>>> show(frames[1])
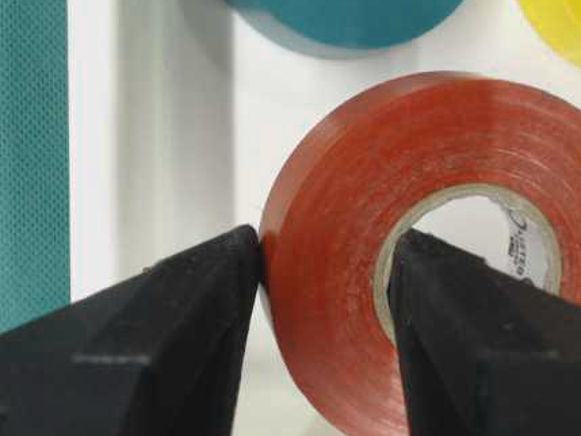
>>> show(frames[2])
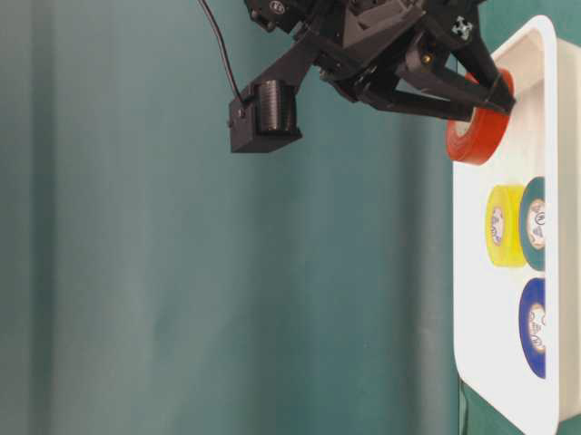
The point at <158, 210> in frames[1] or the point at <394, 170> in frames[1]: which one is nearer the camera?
The point at <394, 170> in frames[1].
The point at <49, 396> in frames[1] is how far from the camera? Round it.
8 centimeters.
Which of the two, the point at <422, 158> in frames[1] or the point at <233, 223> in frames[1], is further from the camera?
The point at <233, 223> in frames[1].
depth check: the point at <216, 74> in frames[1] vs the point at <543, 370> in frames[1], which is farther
The point at <216, 74> in frames[1].
